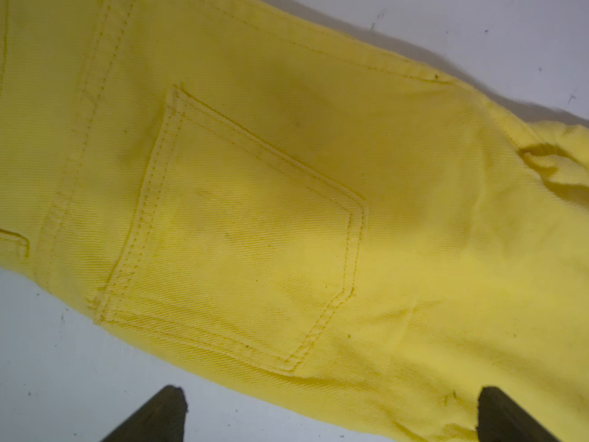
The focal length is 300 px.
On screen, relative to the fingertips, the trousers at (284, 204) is higher.
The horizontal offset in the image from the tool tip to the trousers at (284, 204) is 1.0 in left.
